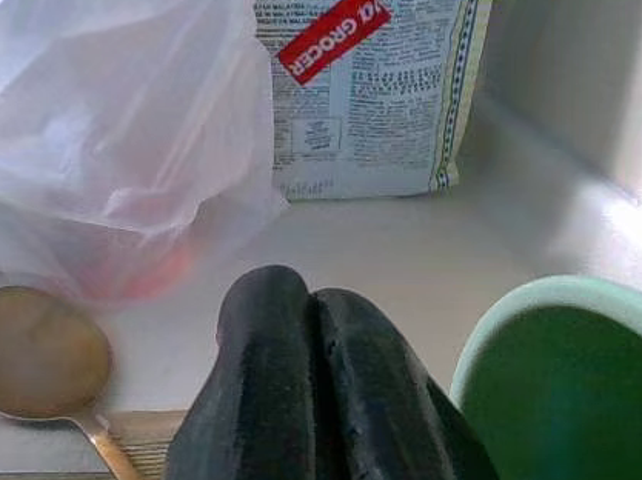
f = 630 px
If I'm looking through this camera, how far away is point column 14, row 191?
around 165 millimeters

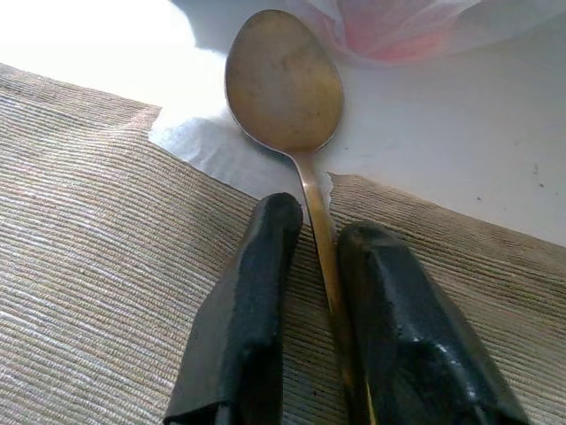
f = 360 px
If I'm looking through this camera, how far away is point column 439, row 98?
around 134 millimeters

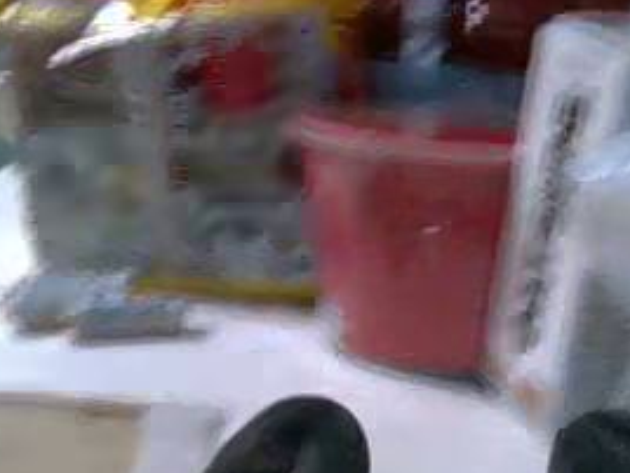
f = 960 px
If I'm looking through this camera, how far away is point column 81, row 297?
around 395 millimeters

